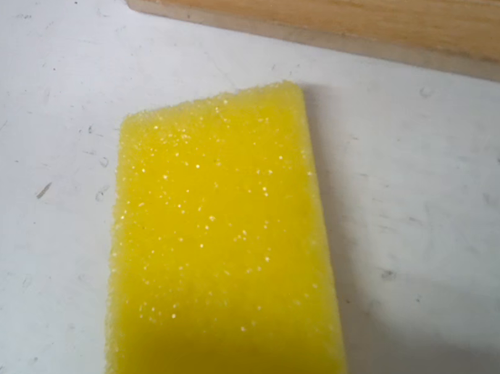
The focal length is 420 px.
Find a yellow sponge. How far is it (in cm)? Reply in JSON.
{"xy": [226, 293], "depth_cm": 11.5}
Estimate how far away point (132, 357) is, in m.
0.115
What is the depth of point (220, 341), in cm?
11.0
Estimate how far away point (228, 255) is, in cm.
11.9
